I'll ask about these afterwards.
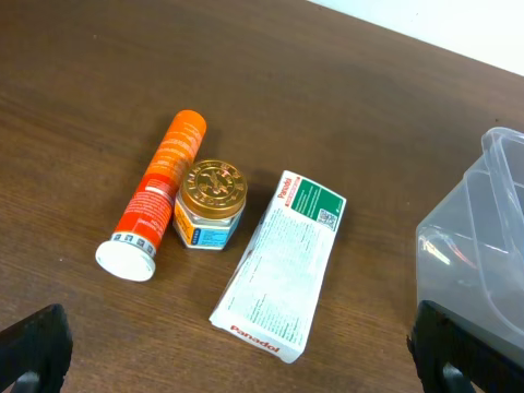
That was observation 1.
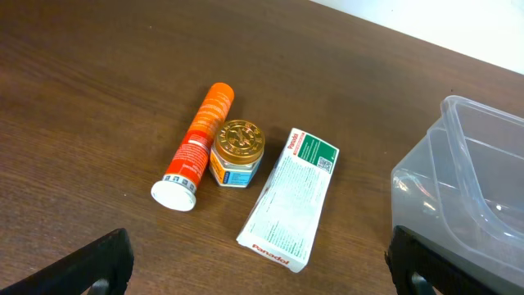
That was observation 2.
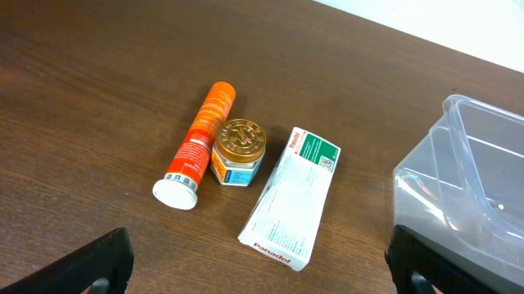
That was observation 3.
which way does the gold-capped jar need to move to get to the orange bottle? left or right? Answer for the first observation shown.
left

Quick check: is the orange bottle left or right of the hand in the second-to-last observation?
left

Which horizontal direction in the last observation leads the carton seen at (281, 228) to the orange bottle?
left

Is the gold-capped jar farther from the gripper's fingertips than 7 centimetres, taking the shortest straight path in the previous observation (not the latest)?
Yep.

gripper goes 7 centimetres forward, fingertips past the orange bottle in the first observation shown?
Nope.

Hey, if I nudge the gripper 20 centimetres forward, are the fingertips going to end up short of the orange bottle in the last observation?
Nope.

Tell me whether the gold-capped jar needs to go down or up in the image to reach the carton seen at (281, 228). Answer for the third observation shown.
down

